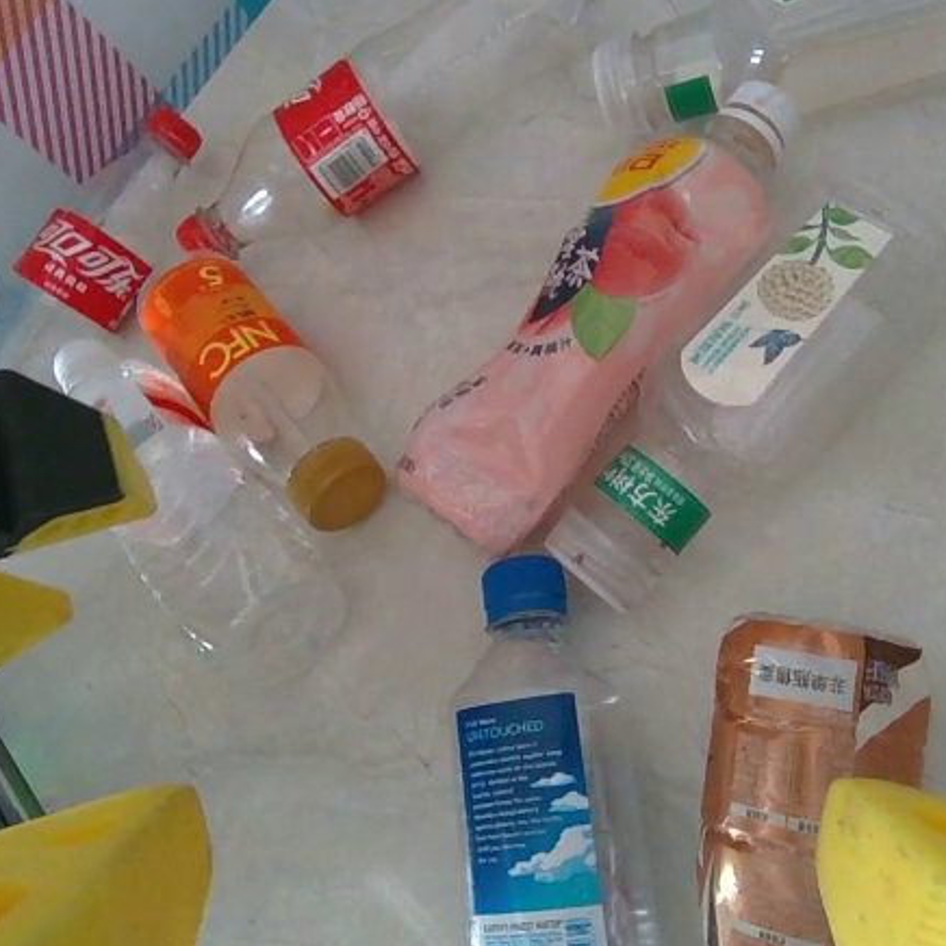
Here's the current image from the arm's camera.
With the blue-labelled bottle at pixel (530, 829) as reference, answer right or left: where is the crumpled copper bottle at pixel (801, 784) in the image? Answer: Right
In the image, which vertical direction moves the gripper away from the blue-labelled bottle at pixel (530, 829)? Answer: Up
